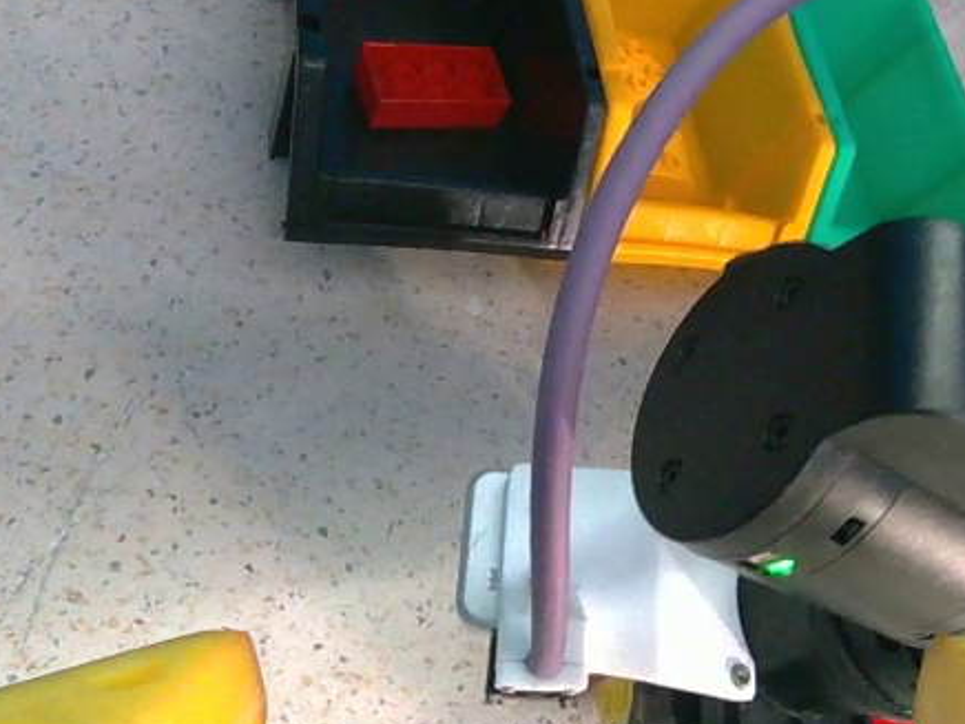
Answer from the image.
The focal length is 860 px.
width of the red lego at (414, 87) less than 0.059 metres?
yes
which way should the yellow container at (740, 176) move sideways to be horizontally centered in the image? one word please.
left
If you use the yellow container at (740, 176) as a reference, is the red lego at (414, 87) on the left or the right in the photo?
left
